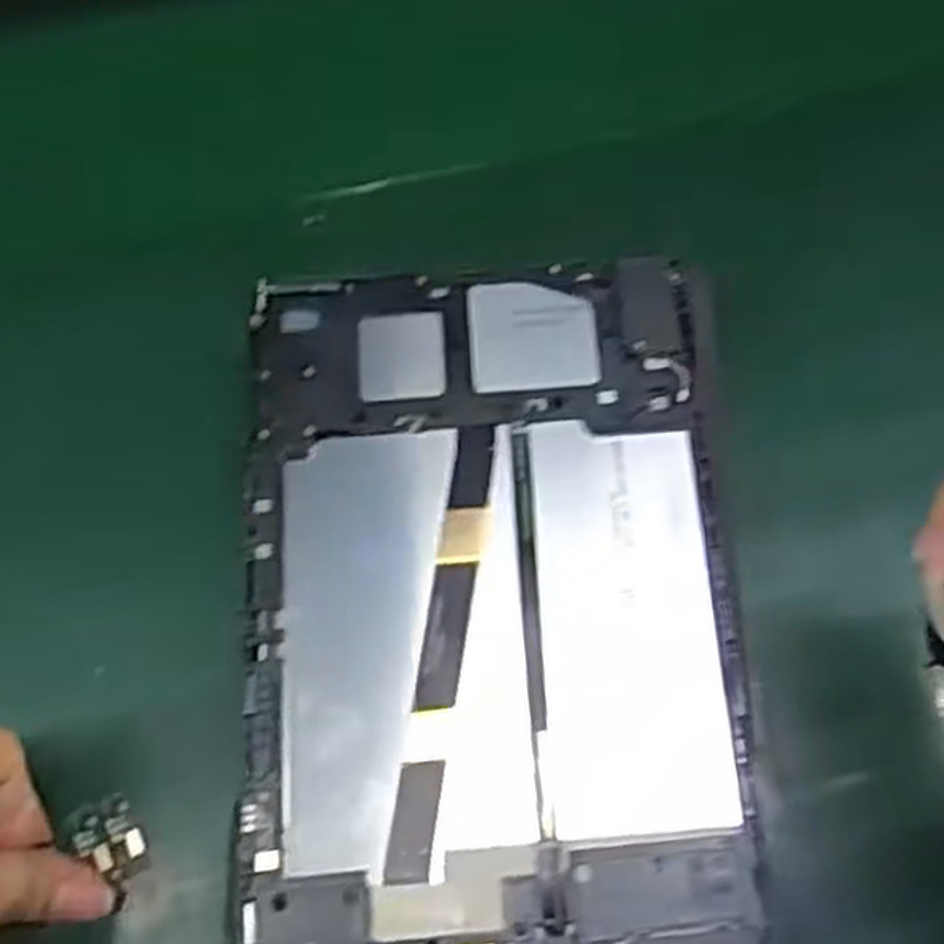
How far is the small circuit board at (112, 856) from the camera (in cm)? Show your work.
Edges: (69, 820), (126, 900)
True size ≈ 3.0 cm
Size in the image = √((126 - 69)² + (900 - 820)²) = 98 px
Focal length ≈ 1150 px
Distance = focal length × true size / size in the image = 1150 × 3.0 / 98 = 35.2 cm
